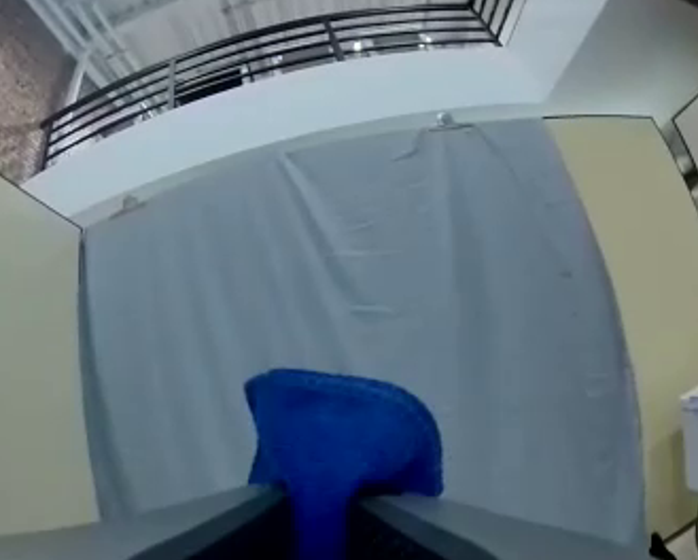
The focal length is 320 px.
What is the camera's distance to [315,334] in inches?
36.98

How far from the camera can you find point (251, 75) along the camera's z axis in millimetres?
2407

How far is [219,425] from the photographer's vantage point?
0.866 meters

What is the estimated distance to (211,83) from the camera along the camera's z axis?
244.9cm

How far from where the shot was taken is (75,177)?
194.6cm

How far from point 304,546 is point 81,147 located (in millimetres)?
3399

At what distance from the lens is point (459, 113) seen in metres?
1.222

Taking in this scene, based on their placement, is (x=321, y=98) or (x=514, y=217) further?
(x=321, y=98)

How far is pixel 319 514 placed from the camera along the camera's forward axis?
8.8 cm

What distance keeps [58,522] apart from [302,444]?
1.219m

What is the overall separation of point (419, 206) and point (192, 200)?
2.642 feet

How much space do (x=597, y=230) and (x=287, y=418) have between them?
1407 millimetres

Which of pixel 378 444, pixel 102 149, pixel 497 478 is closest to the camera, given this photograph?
pixel 378 444

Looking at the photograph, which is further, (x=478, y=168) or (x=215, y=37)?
(x=215, y=37)

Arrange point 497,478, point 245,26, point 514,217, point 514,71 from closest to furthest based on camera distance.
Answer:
point 497,478
point 514,217
point 514,71
point 245,26

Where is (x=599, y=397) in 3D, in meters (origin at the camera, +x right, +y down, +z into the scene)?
(0.860, 0.373, 0.904)

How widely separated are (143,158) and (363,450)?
2.565 metres

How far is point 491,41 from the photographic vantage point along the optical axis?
258.1cm

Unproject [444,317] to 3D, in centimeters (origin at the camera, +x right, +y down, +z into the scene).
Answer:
(29.3, 11.0, 96.2)

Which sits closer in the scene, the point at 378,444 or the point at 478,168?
the point at 378,444

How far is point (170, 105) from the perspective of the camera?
7.779 feet

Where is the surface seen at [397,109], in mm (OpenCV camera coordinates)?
(341, -1166, 2089)

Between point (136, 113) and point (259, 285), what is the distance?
2.512 metres
